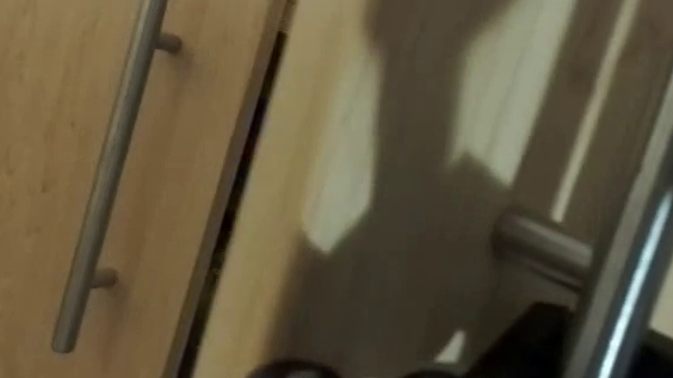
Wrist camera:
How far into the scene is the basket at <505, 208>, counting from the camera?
I'd need a view that shows the basket, and this one doesn't.
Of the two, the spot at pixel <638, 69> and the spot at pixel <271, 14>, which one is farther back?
The spot at pixel <271, 14> sits farther back.
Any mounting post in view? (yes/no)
yes
